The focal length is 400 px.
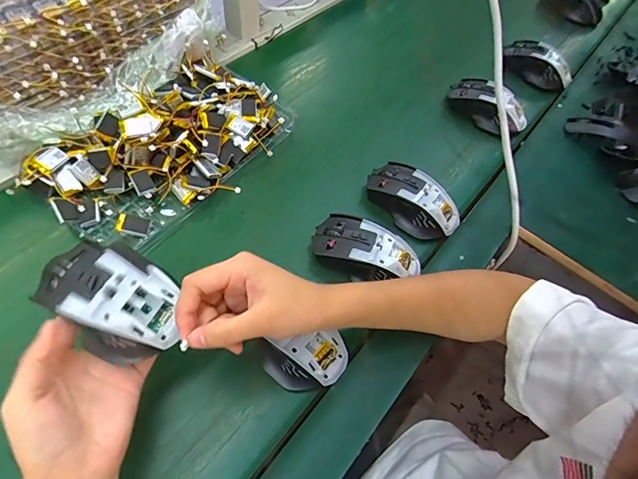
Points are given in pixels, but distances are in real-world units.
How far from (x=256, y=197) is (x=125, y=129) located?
0.159 m

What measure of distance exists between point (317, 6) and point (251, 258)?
573 mm

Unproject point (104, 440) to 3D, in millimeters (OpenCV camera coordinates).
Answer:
(-143, 134, 265)

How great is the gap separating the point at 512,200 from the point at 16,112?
0.550 meters

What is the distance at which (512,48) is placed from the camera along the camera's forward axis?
2.098ft

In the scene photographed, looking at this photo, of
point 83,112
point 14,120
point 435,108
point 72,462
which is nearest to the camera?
point 72,462

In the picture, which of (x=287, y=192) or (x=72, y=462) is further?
(x=287, y=192)

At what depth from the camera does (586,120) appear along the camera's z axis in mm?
559

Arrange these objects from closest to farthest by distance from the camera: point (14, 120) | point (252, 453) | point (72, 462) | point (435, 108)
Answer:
point (72, 462) < point (252, 453) < point (14, 120) < point (435, 108)

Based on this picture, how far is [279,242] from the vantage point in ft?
1.565

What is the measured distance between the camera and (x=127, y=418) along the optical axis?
11.01 inches

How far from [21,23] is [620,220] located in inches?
27.95

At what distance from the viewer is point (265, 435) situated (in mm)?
341

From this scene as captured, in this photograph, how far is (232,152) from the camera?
476mm

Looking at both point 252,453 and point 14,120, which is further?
point 14,120

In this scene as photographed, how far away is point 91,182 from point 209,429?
28.7cm

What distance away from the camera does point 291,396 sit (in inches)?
13.90

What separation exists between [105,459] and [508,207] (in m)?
0.460

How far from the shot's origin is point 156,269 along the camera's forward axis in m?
0.299

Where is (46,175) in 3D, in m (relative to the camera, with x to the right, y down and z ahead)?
(-0.283, -0.067, 0.414)

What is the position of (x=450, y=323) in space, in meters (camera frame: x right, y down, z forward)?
(0.121, 0.077, 0.366)

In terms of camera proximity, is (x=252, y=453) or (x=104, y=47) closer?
(x=252, y=453)

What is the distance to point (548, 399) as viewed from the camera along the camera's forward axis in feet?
1.150
